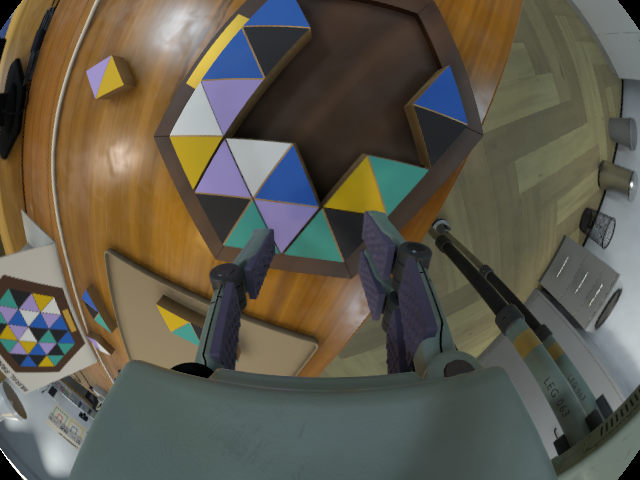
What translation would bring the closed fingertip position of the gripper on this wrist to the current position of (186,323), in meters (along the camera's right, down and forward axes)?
(-0.160, 0.092, 0.103)

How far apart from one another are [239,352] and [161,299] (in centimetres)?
12.5

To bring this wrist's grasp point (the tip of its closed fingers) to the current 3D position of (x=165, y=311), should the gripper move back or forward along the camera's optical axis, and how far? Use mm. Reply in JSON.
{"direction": "forward", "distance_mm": 96}

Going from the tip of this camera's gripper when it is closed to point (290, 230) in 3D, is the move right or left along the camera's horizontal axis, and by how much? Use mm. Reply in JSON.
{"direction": "left", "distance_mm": 21}

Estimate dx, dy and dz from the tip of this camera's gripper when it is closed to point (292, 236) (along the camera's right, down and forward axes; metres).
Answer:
(-0.020, -0.012, 0.045)

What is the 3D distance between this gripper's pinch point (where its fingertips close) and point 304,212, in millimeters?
48

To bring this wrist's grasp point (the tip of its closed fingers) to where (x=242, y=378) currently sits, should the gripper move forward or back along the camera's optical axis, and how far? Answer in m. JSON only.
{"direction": "back", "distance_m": 0.091}

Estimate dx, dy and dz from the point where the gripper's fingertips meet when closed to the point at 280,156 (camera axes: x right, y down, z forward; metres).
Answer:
(-0.026, -0.066, 0.019)

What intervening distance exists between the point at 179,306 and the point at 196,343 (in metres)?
0.054

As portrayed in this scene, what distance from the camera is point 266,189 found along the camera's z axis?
160 mm

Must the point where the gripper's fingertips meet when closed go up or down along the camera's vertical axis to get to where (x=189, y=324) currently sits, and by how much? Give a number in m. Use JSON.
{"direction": "down", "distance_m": 0.093}

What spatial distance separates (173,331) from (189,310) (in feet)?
0.142

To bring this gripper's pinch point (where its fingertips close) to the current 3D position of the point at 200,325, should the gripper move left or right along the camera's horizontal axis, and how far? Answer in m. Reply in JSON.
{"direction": "left", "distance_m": 0.142}

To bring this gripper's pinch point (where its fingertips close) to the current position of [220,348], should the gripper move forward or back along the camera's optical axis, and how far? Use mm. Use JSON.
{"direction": "back", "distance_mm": 72}

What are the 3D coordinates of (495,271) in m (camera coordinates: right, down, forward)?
(1.090, 0.196, 1.134)

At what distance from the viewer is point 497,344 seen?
1384 mm

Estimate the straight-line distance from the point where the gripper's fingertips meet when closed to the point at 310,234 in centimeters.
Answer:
4.7

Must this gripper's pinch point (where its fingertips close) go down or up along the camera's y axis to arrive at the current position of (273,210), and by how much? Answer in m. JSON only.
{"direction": "up", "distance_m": 0.031}

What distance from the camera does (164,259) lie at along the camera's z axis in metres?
0.223

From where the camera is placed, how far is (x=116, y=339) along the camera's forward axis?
1.011ft
